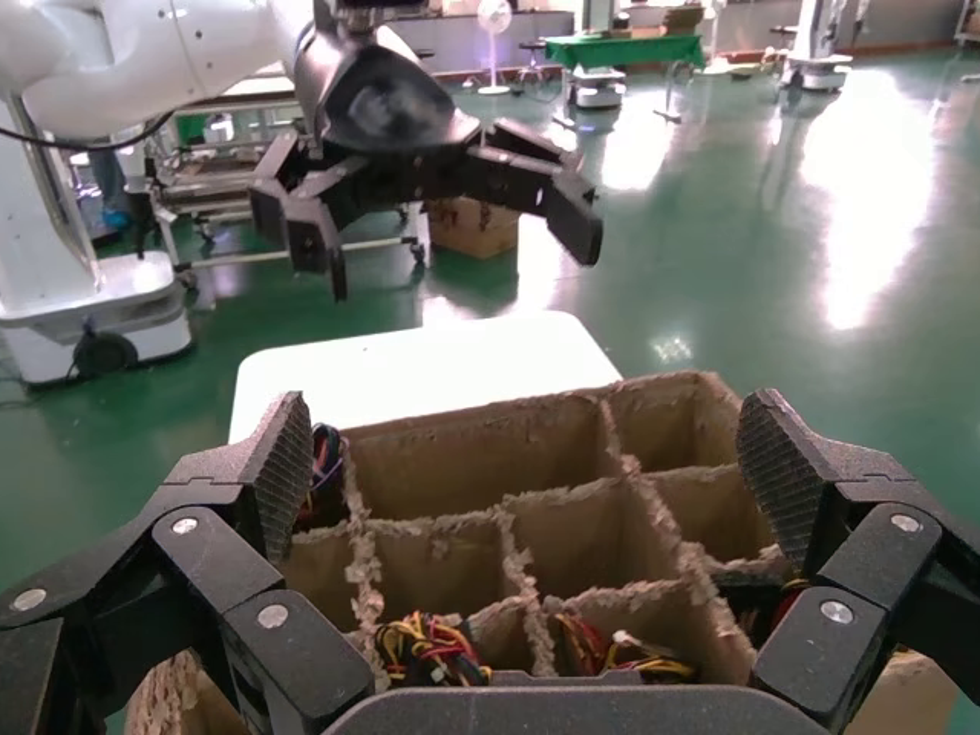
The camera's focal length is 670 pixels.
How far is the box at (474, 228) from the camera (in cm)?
347.4
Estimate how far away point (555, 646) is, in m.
0.36
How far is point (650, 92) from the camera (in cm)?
649.0
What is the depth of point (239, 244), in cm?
352.7
